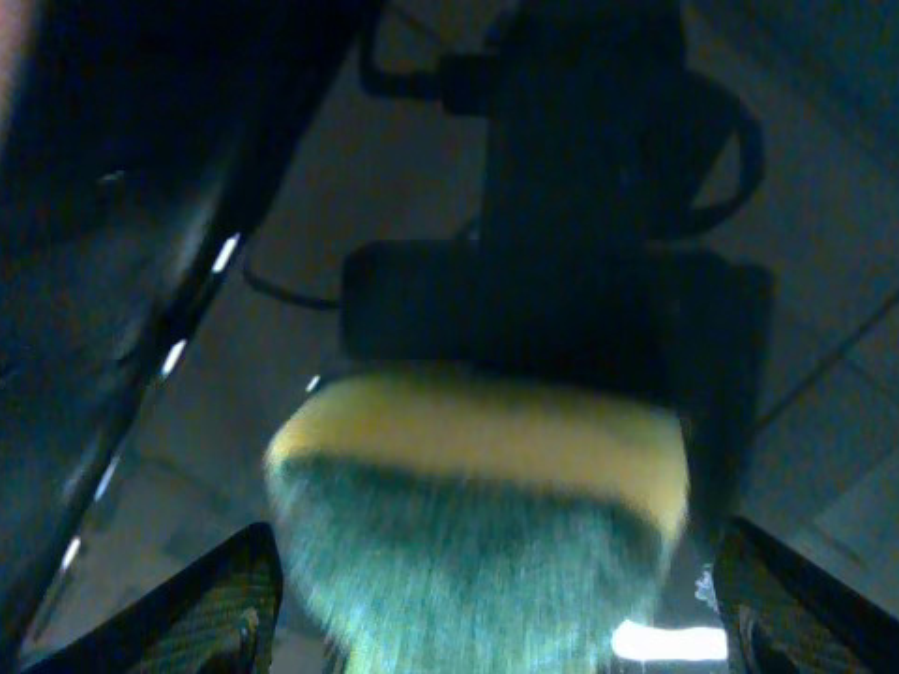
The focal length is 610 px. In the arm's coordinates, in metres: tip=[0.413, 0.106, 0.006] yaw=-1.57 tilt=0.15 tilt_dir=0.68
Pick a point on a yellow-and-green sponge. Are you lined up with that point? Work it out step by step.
Yellow-and-green sponge: pixel (484, 491)
Where the gripper would land: (502, 510)
Offset right in the picture ≈ -0.001 m
Offset up in the picture ≈ 0.017 m
Picture right, in the arm's axes = (cos(yaw), sin(yaw)) = (cos(-1.57), sin(-1.57)) = (0.001, -1.000)
Picture up, in the arm's axes = (-sin(yaw), cos(yaw)) = (1.000, 0.001)
Move = offset right · picture right + offset up · picture up = -0.001 · (0.001, -1.000) + 0.017 · (1.000, 0.001) = (0.017, 0.001) m
Target = tip + move = (0.413, 0.106) + (0.017, 0.001) = (0.430, 0.107) m
Length of the move = √(0.017² + 0.001²) = 0.017 m
Lined up (within 0.02 m)? 0.017 < 0.02, so yes
